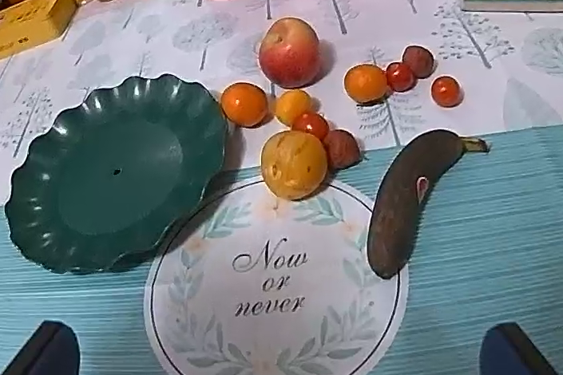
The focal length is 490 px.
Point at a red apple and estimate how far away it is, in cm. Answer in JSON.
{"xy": [288, 47], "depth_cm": 46.0}
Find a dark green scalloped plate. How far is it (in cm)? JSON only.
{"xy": [124, 163], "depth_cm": 47.0}
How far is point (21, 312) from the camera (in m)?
0.390
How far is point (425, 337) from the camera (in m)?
0.311
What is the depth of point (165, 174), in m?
0.450
